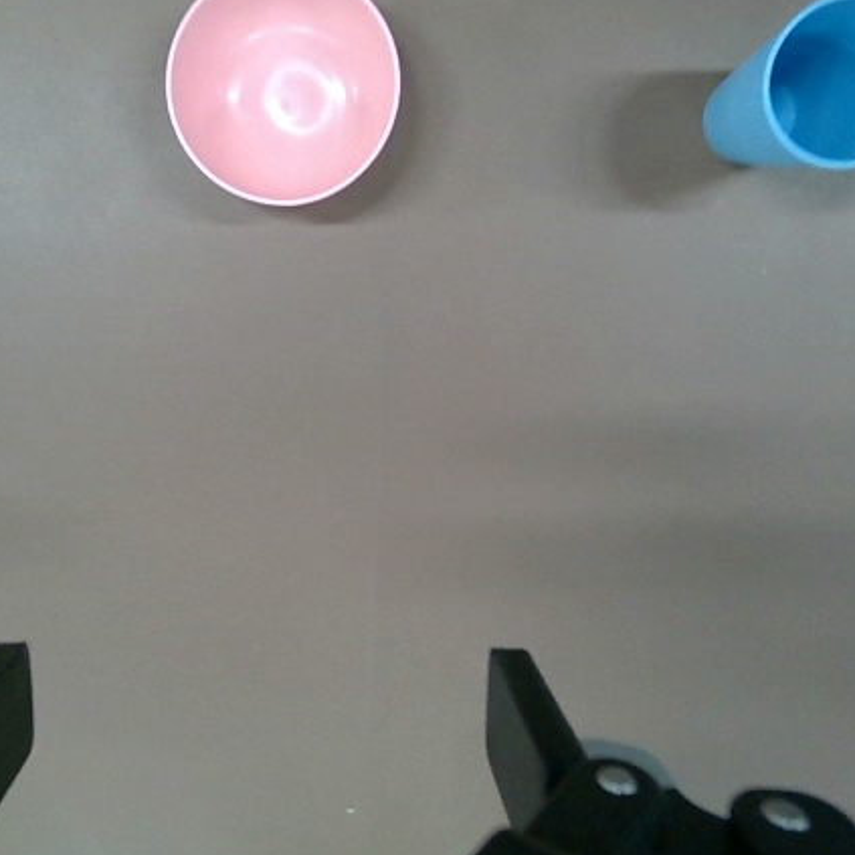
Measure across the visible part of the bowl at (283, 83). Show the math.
Real size ~ 13.5 cm
Opposite edges: (166, 82), (399, 82)
Size in pixels = 399 - 166 = 233 px
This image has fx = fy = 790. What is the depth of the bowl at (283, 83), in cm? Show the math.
Distance = focal length * real size / size in pixels = 790 * 13.5 / 233 = 45.8 cm
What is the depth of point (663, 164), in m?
0.488
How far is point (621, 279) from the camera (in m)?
0.501
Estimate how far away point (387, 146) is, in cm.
49.9
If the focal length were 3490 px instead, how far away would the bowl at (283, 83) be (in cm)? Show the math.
Distance = focal length * real size / size in pixels = 3490 * 13.5 / 233 = 202.2 cm
